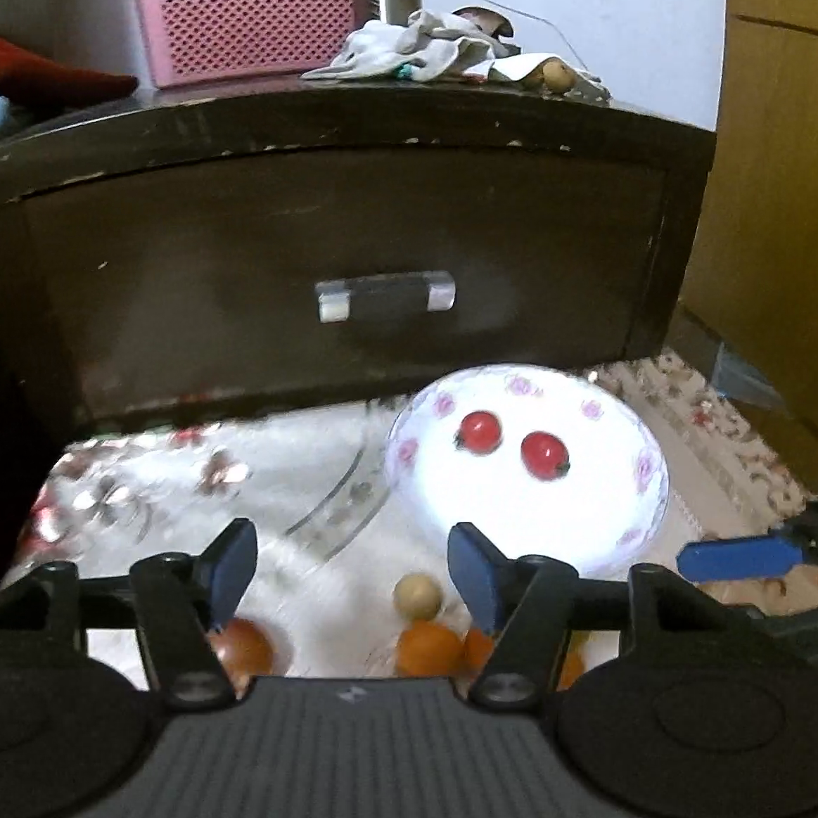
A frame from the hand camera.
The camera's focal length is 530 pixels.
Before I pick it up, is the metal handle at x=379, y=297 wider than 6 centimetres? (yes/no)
no
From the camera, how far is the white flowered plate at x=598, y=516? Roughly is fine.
Roughly 30 centimetres.
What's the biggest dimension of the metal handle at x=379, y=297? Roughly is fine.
Somewhere around 9 centimetres.
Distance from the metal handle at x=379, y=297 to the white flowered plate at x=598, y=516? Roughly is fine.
Roughly 20 centimetres in a straight line.
